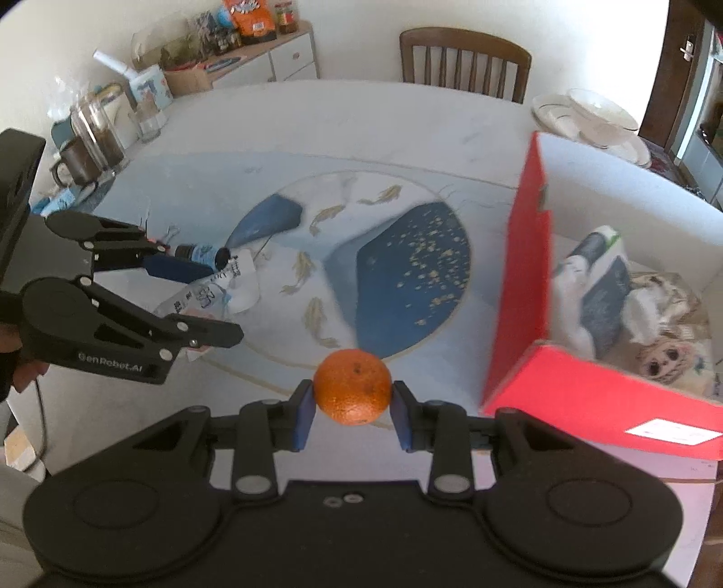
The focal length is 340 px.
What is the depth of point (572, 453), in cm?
5.8
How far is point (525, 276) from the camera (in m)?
0.189
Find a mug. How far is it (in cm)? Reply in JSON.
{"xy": [84, 164], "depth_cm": 46.7}
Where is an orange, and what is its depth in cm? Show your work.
Position in the image: (352, 382)
Endpoints: (352, 349), (352, 425)
Apparent span = 425 - 349 = 76 px
True span ≈ 3.3 cm
Depth = focal length × true span / apparent span = 340 × 3.3 / 76 = 14.8 cm
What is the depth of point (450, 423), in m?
0.086
